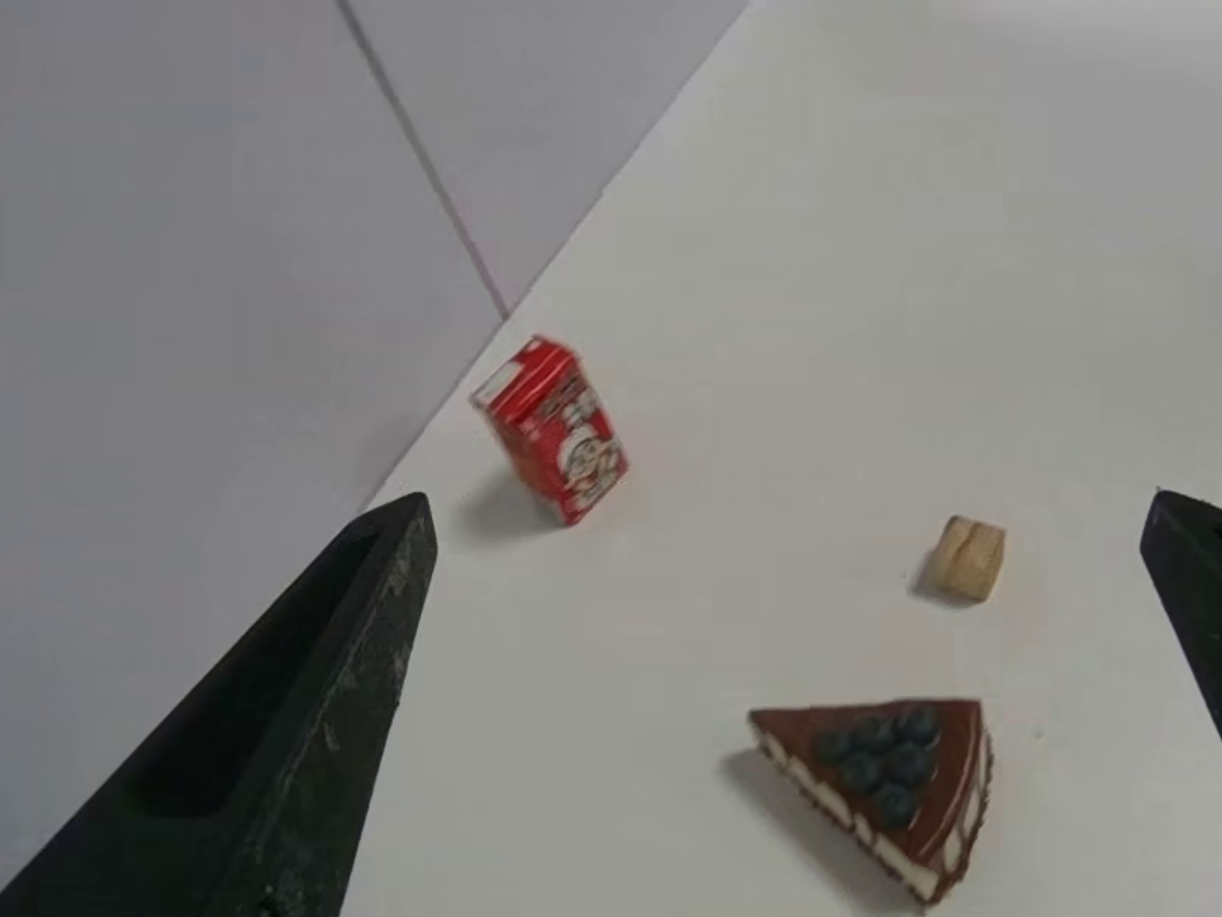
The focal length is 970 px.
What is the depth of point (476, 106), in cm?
54.3
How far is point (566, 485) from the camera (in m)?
0.49
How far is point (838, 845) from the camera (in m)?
0.39
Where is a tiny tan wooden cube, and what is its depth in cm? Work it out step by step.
Position in the image: (963, 566)
Opposite edges: (955, 597), (977, 522)
Size in the image = sqrt((977 - 955)**2 + (597 - 522)**2) = 78 px
Actual size ~ 3.4 cm
Depth = focal length * actual size / size in the image = 970 * 3.4 / 78 = 42.3 cm
